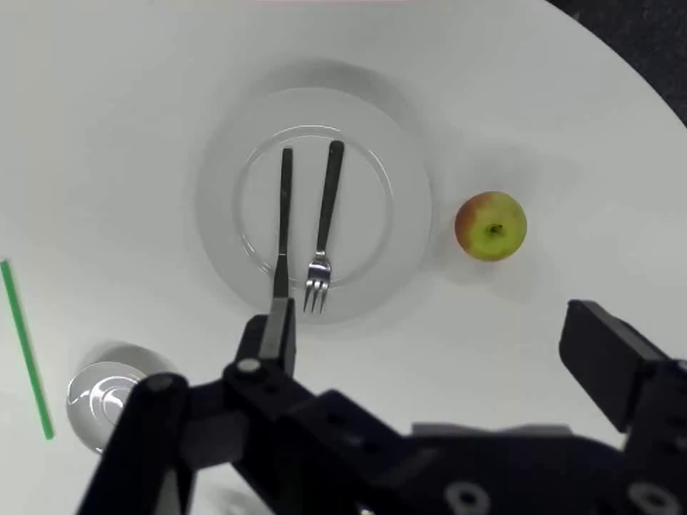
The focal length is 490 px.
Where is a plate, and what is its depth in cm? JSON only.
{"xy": [300, 116], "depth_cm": 51.2}
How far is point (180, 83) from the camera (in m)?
0.534
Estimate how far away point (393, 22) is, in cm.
48.9
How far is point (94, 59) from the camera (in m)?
0.543
